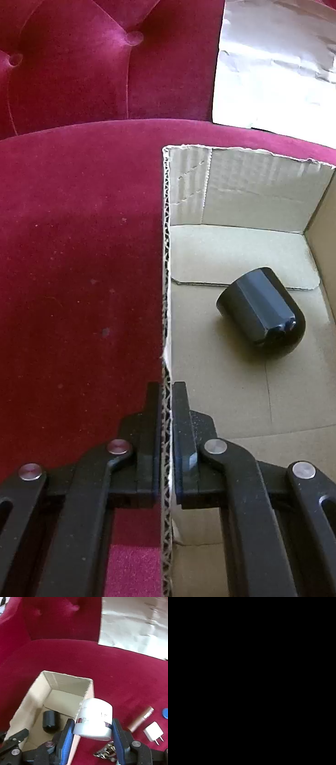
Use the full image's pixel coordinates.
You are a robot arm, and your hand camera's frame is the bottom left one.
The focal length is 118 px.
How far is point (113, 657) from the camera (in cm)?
35.6
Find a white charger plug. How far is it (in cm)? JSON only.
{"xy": [153, 732], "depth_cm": 19.8}
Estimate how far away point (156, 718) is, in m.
0.235
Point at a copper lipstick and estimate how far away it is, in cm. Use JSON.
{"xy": [139, 718], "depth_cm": 22.7}
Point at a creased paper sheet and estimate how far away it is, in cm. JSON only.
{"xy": [144, 620], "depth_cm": 30.5}
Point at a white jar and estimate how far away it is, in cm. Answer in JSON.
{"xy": [94, 720], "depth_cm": 10.1}
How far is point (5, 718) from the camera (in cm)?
25.1
